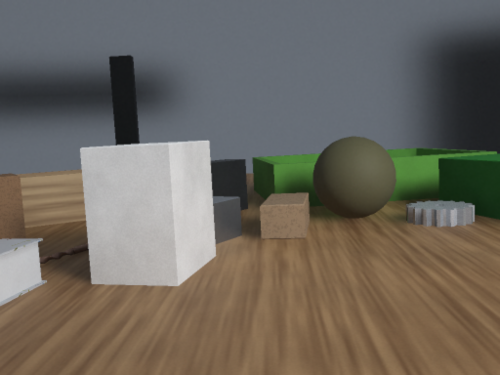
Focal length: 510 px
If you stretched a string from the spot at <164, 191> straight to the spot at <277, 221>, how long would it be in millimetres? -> 120
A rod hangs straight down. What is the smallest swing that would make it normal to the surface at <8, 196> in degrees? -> 90
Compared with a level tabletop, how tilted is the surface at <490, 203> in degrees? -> 90
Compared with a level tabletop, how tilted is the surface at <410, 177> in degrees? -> 90
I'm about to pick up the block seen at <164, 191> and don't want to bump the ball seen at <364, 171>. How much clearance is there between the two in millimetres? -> 120
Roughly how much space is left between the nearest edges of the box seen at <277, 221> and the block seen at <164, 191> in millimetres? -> 50
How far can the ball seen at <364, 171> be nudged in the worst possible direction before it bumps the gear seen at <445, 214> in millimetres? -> 14
